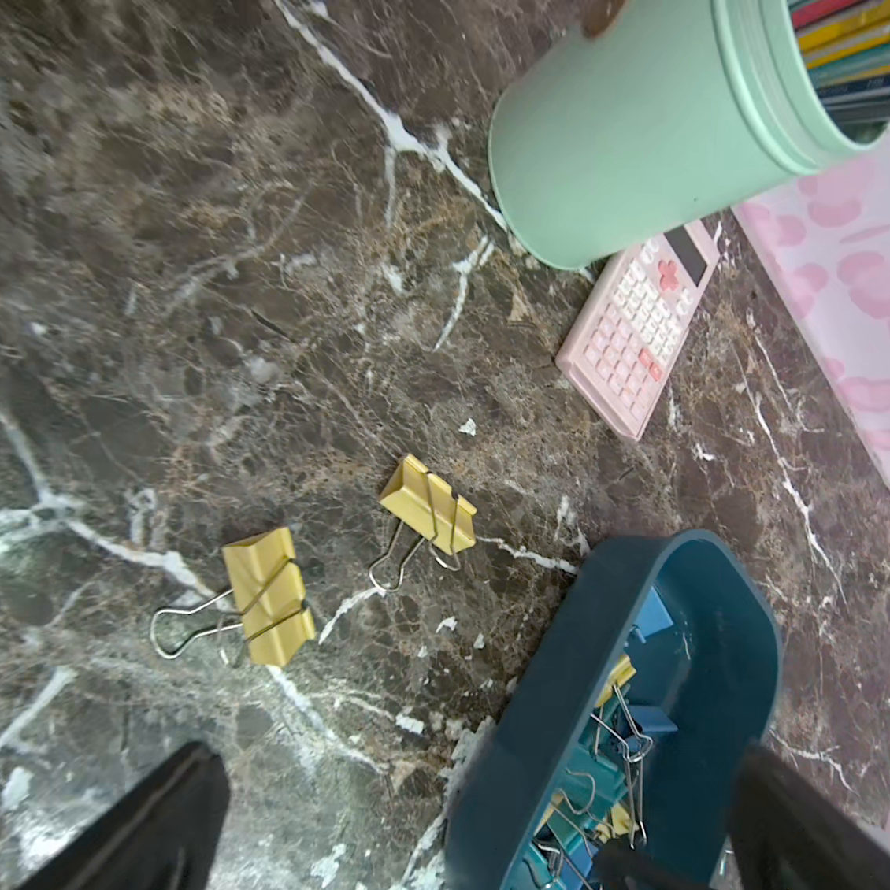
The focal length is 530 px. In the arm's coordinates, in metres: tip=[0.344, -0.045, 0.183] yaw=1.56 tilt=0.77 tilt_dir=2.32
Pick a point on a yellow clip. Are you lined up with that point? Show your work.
Yellow clip: at (257, 559)
Spot straight below the gripper: (264, 615)
Offset right in the image ≈ -0.003 m
Offset up in the image ≈ 0.021 m
Image right, in the arm's axes = (cos(yaw), sin(yaw)) = (cos(1.56), sin(1.56)) = (0.011, 1.000)
Image up, in the arm's axes = (-sin(yaw), cos(yaw)) = (-1.000, 0.011)
Move = offset right × image right + offset up × image up = -0.003 × (0.011, 1.000) + 0.021 × (-1.000, 0.011) = (-0.021, -0.003) m
Target = tip + move = (0.344, -0.045) + (-0.021, -0.003) = (0.323, -0.048) m
Distance to move = √((-0.021)² + (-0.003)²) = 0.021 m
Lined up (within 0.02 m)? 0.021 ≥ 0.02, so no
